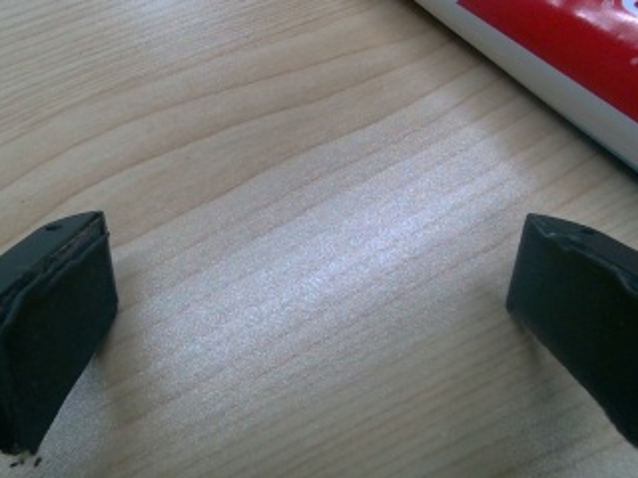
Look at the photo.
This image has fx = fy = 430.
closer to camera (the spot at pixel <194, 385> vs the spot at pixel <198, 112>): the spot at pixel <194, 385>
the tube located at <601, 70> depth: 10.8 centimeters
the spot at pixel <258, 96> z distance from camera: 12.3 centimeters
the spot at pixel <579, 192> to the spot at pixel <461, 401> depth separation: 2.4 centimeters
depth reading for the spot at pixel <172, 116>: 11.8 centimeters
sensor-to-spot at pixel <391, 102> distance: 12.6 centimeters
